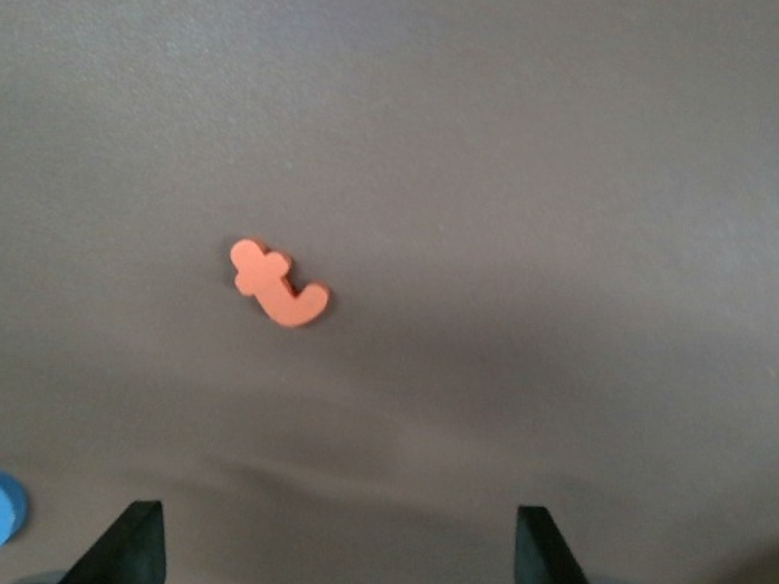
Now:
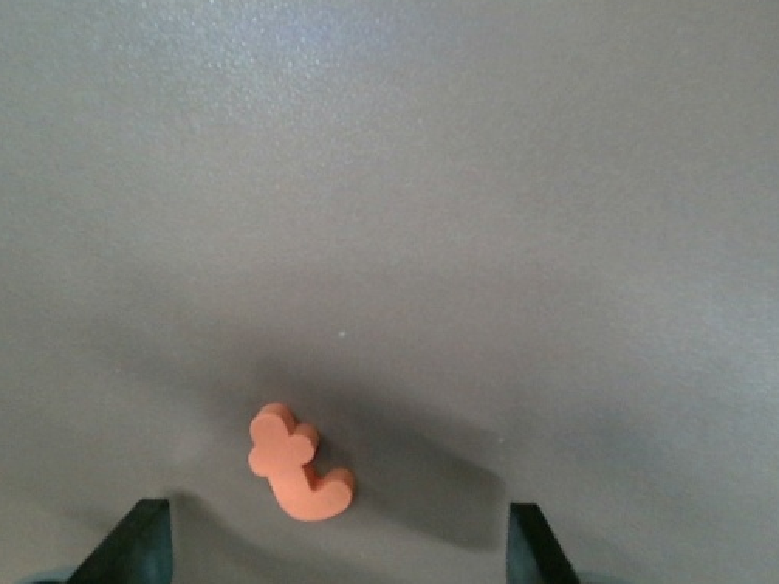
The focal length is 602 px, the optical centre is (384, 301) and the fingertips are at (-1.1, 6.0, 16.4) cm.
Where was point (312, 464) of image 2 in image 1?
[288, 277]
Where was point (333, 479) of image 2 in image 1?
[309, 287]
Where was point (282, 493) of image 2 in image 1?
[267, 303]
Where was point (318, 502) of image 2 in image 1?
[299, 306]
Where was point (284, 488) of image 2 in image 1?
[268, 299]
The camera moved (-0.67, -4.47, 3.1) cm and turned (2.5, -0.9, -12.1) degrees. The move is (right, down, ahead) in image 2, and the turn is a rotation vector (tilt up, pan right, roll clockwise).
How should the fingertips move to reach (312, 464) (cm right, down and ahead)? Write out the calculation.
Match in image 1: (288, 277)
Lens distortion: small
With the camera's turn undone = (288, 277) rotated by (-2.5, 0.9, 12.1) degrees = (302, 285)
Disparity in y = 285 - 464 = -179 px
Pixels from centre = 285 - 301 = -16 px
Depth = (focal length · move down - pixels from centre · move ahead) / disparity = (602 · (-4.47) - (-16) · 3.1) / (-179) = (-2690.94 - (-49.6)) / (-179) = -2641.34 / (-179) = 14.8 cm
Right of the camera = (x - centre x) · depth / focal length = (312 - 384) · 14.8 / 602 = -1.8 cm
Down from the camera = (y - centre y) · depth / focal length = (464 - 301) · 14.8 / 602 = 4.0 cm
Offset = (right, down, depth) - fingertips = (-1.8, 4.0, 14.8) - (-1.1, 6.0, 16.4) = (-0.7, -2.0, -1.6) cm
Between the fingers? no
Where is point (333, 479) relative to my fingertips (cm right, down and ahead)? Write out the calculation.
Match in image 1: (309, 287)
Lens distortion: small
With the camera's turn undone = (309, 287) rotated by (-2.5, 0.9, 12.1) degrees = (320, 299)
Disparity in y = 299 - 479 = -180 px
Pixels from centre = 299 - 301 = -2 px
Depth = (focal length · move down - pixels from centre · move ahead) / disparity = (602 · (-4.47) - (-2) · 3.1) / (-180) = (-2690.94 - (-6.2)) / (-180) = -2684.74 / (-180) = 14.9 cm
Right of the camera = (x - centre x) · depth / focal length = (333 - 384) · 14.9 / 602 = -1.3 cm
Down from the camera = (y - centre y) · depth / focal length = (479 - 301) · 14.9 / 602 = 4.4 cm
Offset = (right, down, depth) - fingertips = (-1.3, 4.4, 14.9) - (-1.1, 6.0, 16.4) = (-0.2, -1.6, -1.5) cm
Between the fingers? maybe
